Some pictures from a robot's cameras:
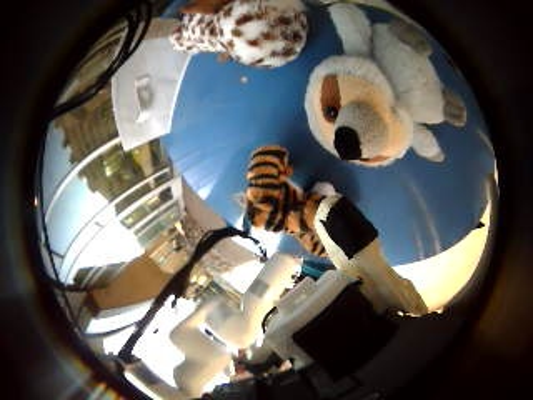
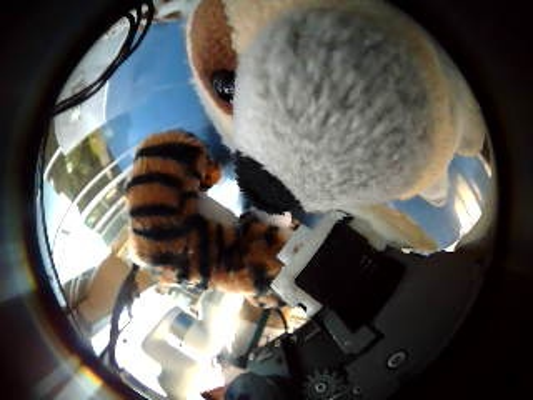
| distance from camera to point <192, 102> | 7 centimeters |
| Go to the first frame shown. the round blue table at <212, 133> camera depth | 22 centimeters |
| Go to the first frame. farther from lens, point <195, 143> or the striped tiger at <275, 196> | point <195, 143> |
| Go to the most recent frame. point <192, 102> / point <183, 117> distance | 2 centimeters |
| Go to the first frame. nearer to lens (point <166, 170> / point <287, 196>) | point <287, 196> |
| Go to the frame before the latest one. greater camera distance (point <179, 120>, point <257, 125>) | point <179, 120> |
